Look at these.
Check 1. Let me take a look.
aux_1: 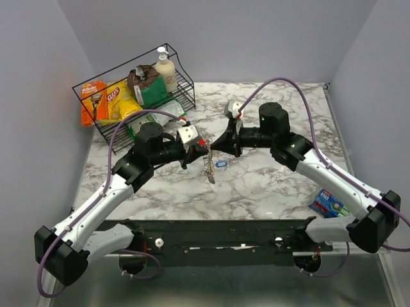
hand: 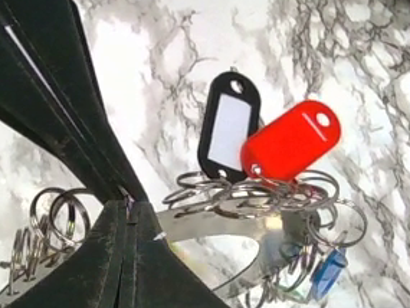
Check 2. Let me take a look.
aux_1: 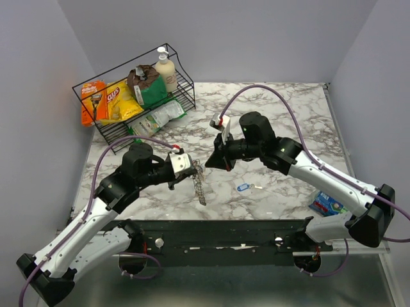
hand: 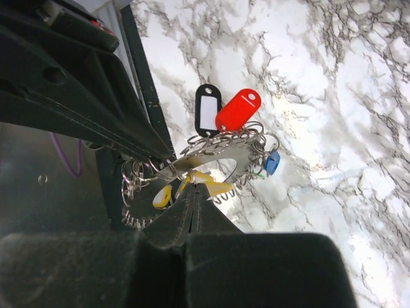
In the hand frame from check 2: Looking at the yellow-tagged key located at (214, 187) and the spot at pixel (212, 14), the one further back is the spot at pixel (212, 14).
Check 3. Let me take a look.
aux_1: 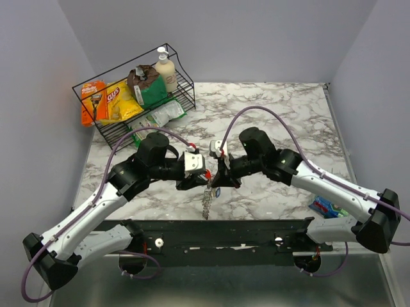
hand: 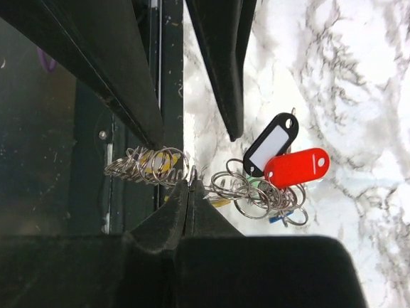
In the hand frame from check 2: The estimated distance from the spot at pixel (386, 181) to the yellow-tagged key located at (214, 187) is 257 millimetres.
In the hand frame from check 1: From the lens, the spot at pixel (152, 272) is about 95 millimetres away.
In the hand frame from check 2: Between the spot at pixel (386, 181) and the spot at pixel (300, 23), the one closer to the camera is the spot at pixel (386, 181).
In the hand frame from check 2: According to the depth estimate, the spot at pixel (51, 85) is 117 millimetres from the camera.
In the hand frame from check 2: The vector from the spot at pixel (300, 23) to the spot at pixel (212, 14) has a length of 164 millimetres.
